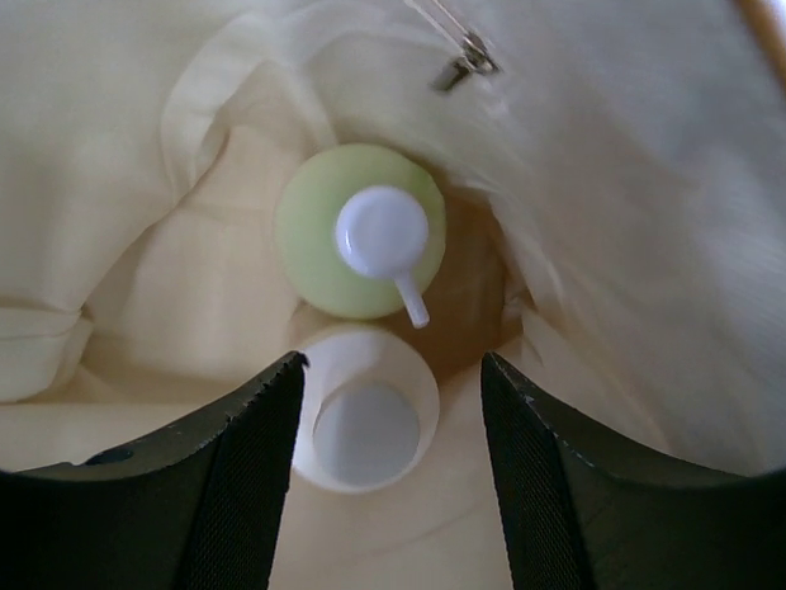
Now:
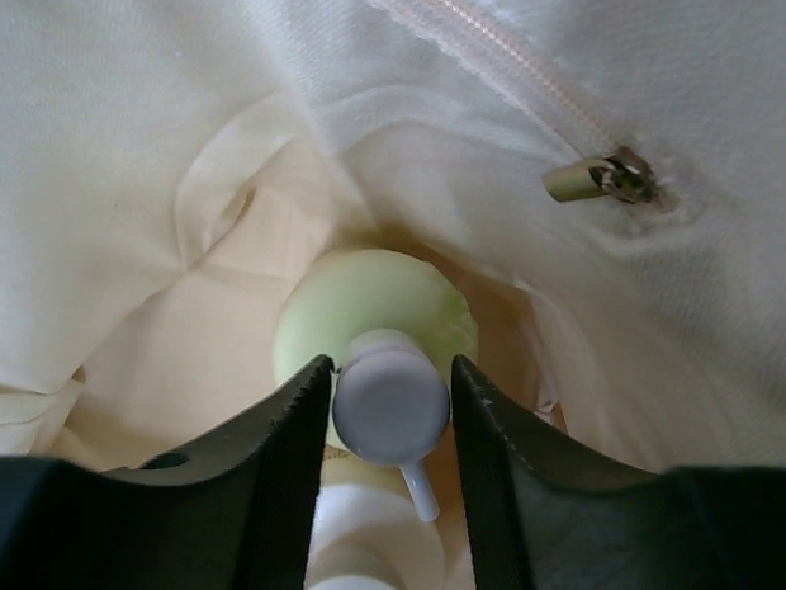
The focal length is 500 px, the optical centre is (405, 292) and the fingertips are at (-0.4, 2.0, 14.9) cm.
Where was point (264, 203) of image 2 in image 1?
[240, 141]
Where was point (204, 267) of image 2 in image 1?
[192, 205]
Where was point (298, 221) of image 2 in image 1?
[272, 155]
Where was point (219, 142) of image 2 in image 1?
[197, 64]
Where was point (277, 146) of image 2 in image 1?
[248, 70]
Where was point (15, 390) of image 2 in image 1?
[34, 304]
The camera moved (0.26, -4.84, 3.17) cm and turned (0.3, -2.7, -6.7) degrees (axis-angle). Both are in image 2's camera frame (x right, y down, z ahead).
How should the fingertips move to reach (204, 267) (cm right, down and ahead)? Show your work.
Match in image 1: (192, 205)
Lens distortion: small
Corrected for the turn = (192, 205) rotated by (-0.3, 2.7, 6.7) degrees = (231, 187)
Parallax in y = 187 - 267 = -80 px
Pixels from centre = 187 - 292 = -105 px
Depth = (focal length × move down - pixels from centre × move ahead) / parallax = (500 × (-4.84) - (-105) × 3.17) / (-80) = (-2420 - (-332.85)) / (-80) = -2087.15 / (-80) = 26.1 cm
Right of the camera = (x - centre x) × depth / focal length = (204 - 405) × 26.1 / 500 = -10.5 cm
Down from the camera = (y - centre y) × depth / focal length = (267 - 292) × 26.1 / 500 = -1.3 cm
Offset = (right, down, depth) - fingertips = (-10.5, -1.3, 26.1) - (-0.4, 2.0, 14.9) = (-10.1, -3.3, 11.2) cm
Between the fingers? no
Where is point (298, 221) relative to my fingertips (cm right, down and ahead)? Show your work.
Match in image 1: (272, 155)
Lens distortion: small
Corrected for the turn = (272, 155) rotated by (-0.3, 2.7, 6.7) degrees = (314, 146)
Parallax in y = 146 - 221 = -75 px
Pixels from centre = 146 - 292 = -146 px
Depth = (focal length × move down - pixels from centre × move ahead) / parallax = (500 × (-4.84) - (-146) × 3.17) / (-75) = (-2420 - (-462.82)) / (-75) = -1957.18 / (-75) = 26.1 cm
Right of the camera = (x - centre x) × depth / focal length = (298 - 405) × 26.1 / 500 = -5.6 cm
Down from the camera = (y - centre y) × depth / focal length = (221 - 292) × 26.1 / 500 = -3.7 cm
Offset = (right, down, depth) - fingertips = (-5.6, -3.7, 26.1) - (-0.4, 2.0, 14.9) = (-5.2, -5.7, 11.2) cm
Between the fingers? no
